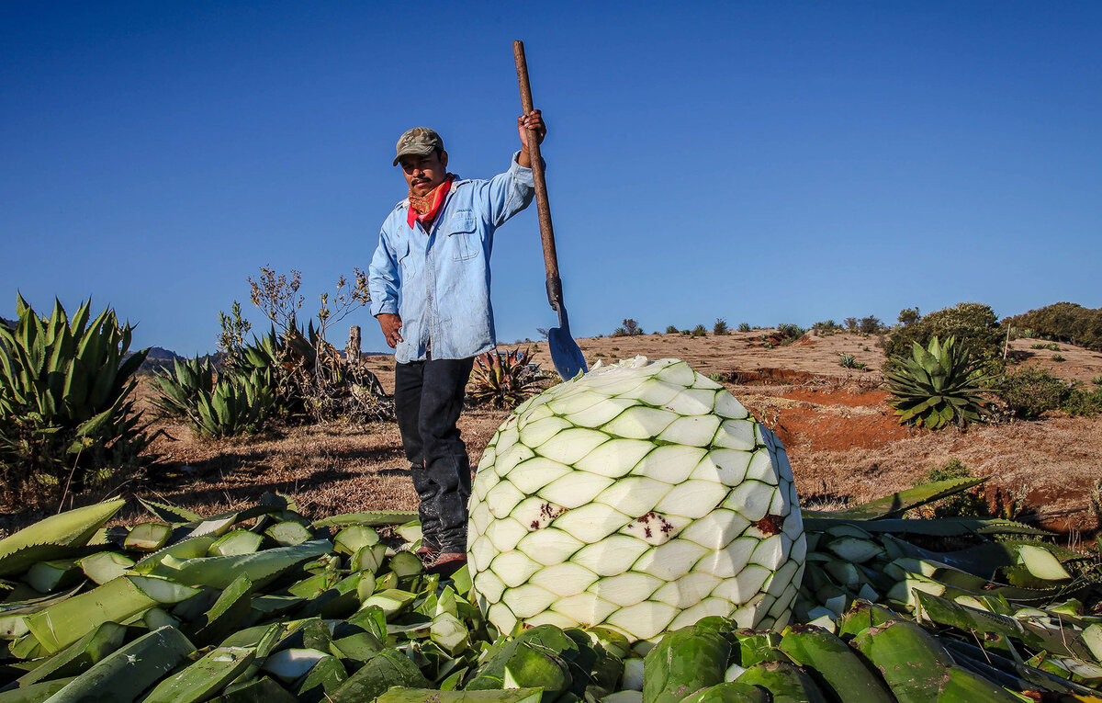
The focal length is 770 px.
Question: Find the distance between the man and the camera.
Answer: Approx. 3.10 m

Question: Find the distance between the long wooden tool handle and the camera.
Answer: Approx. 2.84 m

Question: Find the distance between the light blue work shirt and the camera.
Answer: Approx. 3.15 m

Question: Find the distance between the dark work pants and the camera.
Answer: Approx. 3.00 m

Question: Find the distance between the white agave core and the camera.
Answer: Approx. 1.54 m

